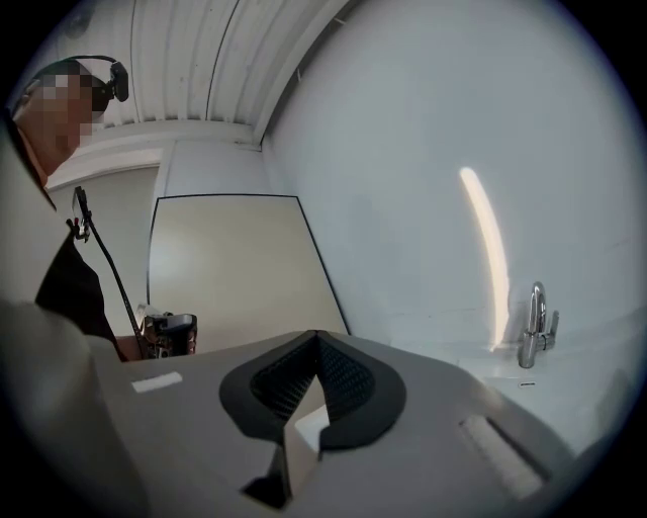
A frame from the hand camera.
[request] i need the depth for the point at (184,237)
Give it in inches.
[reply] 23.8 inches
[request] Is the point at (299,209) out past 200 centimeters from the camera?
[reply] no
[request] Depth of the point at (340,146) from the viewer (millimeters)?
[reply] 701 millimeters
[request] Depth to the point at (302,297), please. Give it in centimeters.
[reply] 78.4 centimeters
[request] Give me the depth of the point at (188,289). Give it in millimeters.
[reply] 538 millimeters
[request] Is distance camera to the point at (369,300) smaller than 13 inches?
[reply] no
